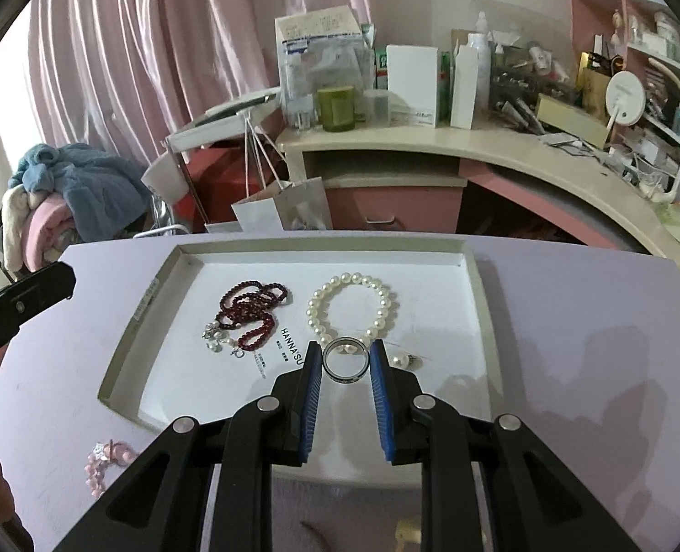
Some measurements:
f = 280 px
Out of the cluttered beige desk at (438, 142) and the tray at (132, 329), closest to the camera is the tray.
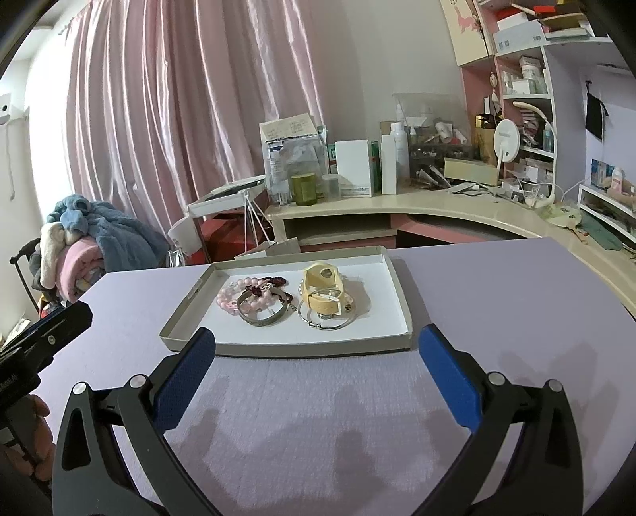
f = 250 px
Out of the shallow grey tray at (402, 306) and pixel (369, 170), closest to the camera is the shallow grey tray at (402, 306).
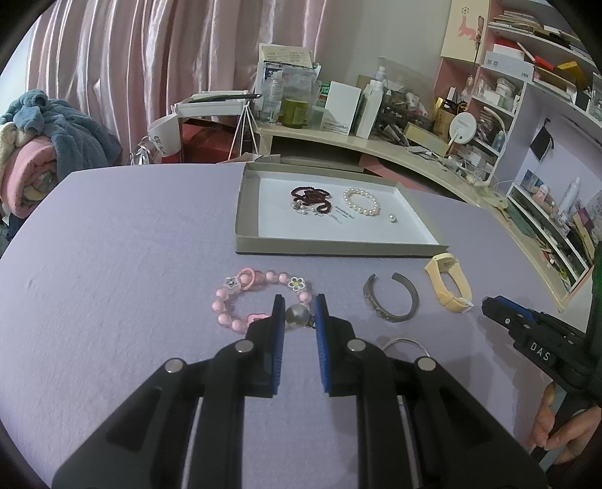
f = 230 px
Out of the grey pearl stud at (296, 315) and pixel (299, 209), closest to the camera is the grey pearl stud at (296, 315).
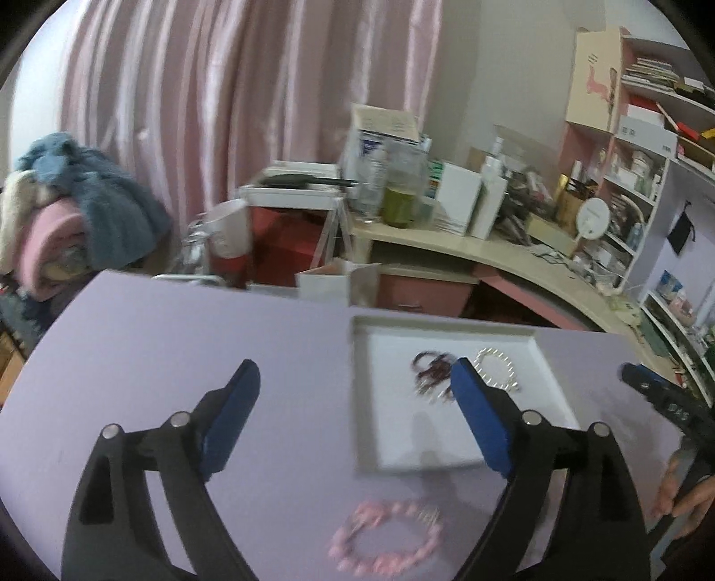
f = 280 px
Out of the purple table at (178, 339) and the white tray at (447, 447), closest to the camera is the white tray.
